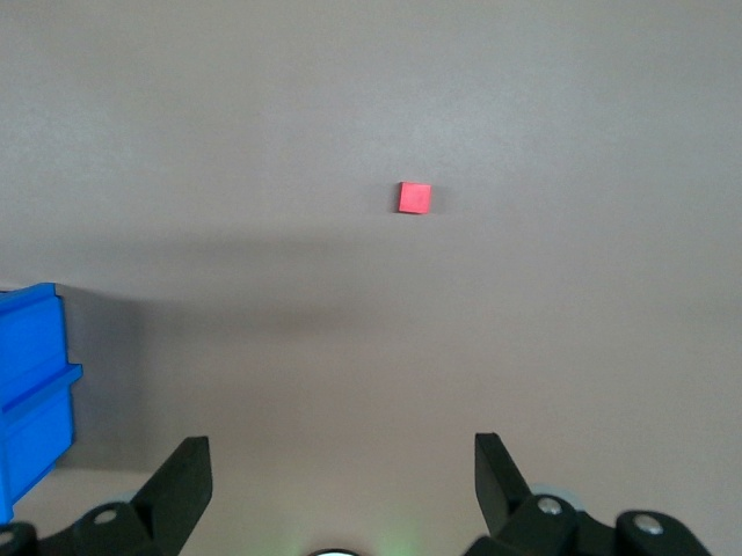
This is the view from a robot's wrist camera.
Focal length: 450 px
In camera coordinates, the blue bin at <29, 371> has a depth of 539 mm.
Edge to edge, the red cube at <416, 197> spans 40 mm.
